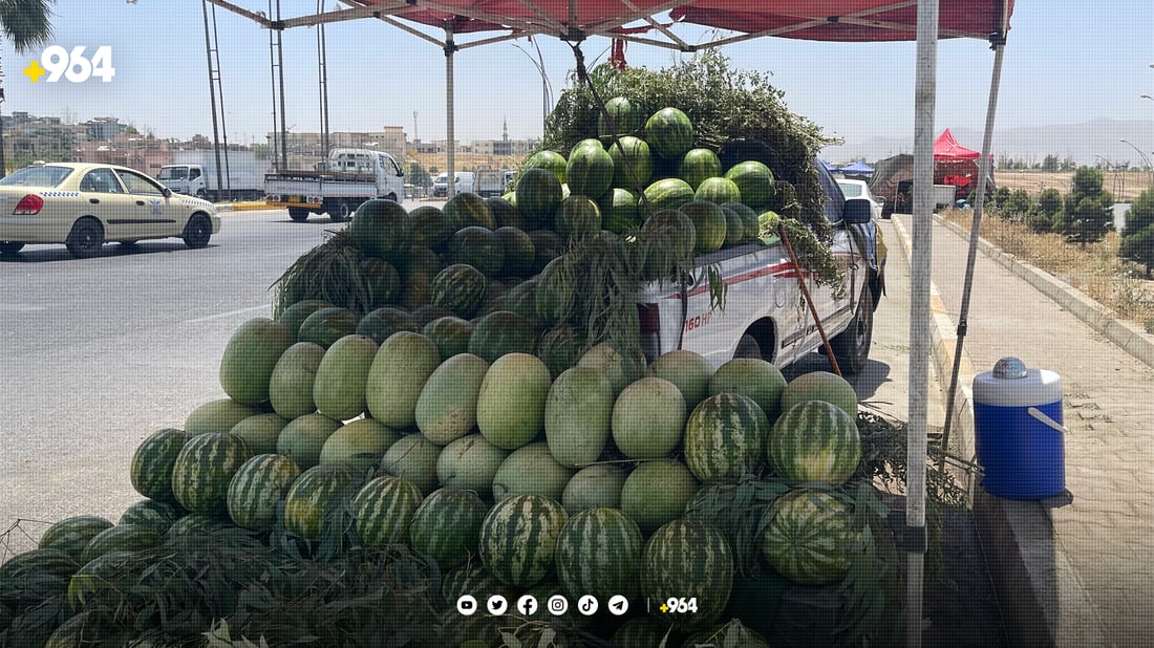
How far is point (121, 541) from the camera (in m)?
2.961
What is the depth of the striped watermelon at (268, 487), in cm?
313.3
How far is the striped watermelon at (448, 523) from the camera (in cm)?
288.1
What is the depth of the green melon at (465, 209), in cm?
507.8
